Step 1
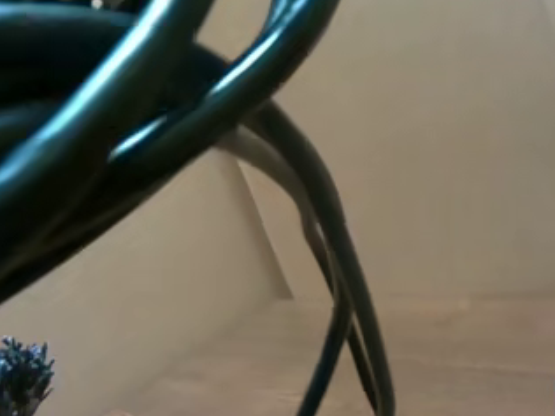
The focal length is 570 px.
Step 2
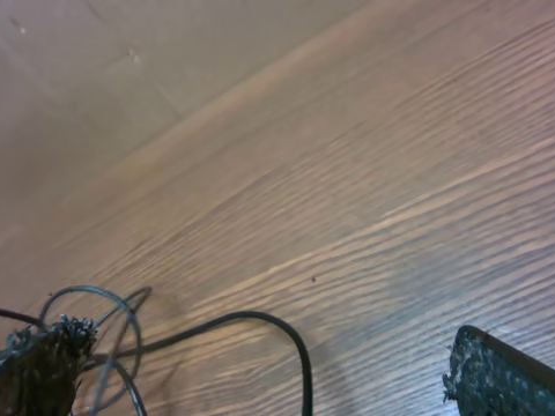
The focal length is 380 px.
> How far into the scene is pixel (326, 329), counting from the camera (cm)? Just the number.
24.1
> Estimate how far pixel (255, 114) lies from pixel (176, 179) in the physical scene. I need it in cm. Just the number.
13.2
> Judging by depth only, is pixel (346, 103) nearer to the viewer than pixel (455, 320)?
no
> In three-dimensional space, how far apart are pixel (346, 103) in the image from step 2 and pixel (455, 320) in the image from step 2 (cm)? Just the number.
25.4
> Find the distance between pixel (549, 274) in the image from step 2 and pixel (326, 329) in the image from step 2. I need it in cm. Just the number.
12.7
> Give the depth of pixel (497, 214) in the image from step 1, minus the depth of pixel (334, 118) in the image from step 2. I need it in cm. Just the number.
33.7
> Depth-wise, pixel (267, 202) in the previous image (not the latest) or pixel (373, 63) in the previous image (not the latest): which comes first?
pixel (373, 63) in the previous image (not the latest)
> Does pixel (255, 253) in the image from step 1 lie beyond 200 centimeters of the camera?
no
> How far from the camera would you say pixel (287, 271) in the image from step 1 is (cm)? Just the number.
111.2
